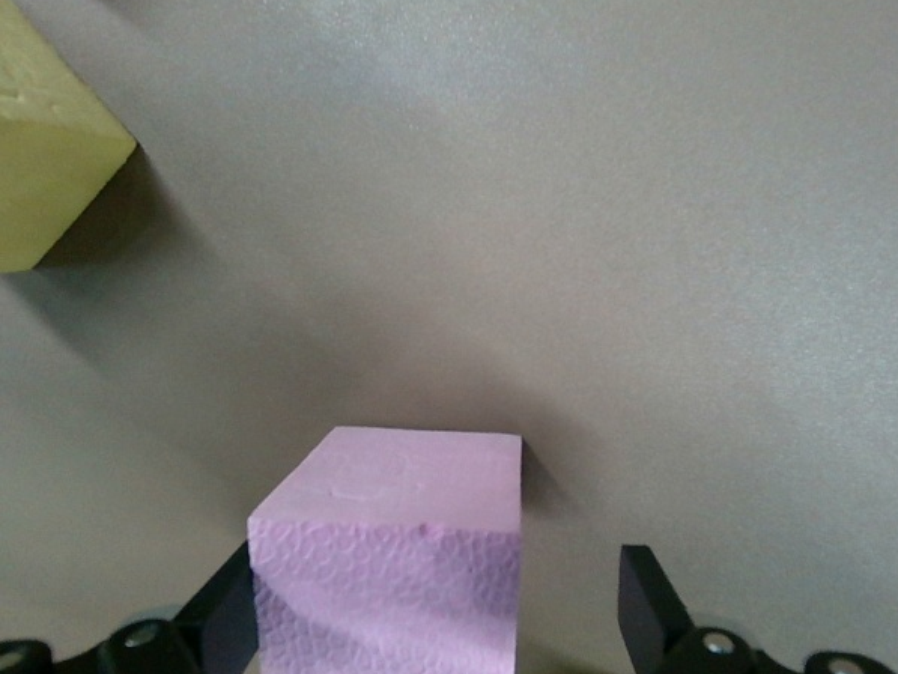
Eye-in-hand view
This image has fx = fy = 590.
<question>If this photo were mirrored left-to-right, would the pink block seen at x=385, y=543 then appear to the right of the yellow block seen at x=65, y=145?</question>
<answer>No.</answer>
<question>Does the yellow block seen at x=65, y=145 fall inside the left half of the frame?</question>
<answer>Yes.</answer>
